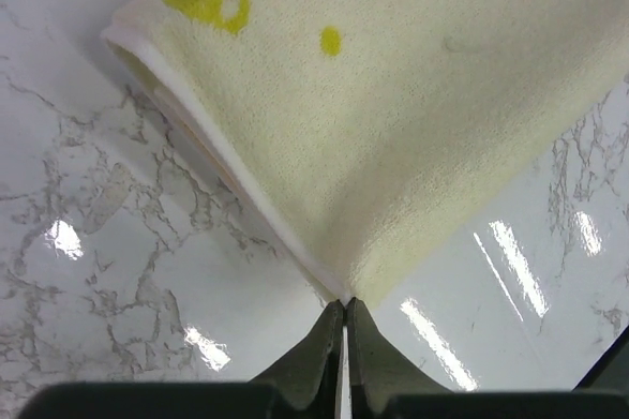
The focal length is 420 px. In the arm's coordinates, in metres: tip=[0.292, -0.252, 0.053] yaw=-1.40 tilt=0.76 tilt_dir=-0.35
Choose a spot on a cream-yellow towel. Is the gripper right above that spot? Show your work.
Cream-yellow towel: at (365, 122)
Where the gripper would land: (304, 280)
Offset right in the picture ≈ 0.020 m
Offset up in the picture ≈ 0.065 m
Picture right, in the arm's axes = (cos(yaw), sin(yaw)) = (cos(-1.40), sin(-1.40)) = (0.170, -0.985)
Picture up, in the arm's axes = (-sin(yaw), cos(yaw)) = (0.985, 0.170)
Move = offset right × picture right + offset up × picture up = 0.020 × (0.170, -0.985) + 0.065 × (0.985, 0.170) = (0.067, -0.009) m
Target = tip + move = (0.292, -0.252) + (0.067, -0.009) = (0.359, -0.261) m
Length of the move = √(0.067² + (-0.009)²) = 0.068 m
Lined up (within 0.02 m)? 0.068 ≥ 0.02, so no
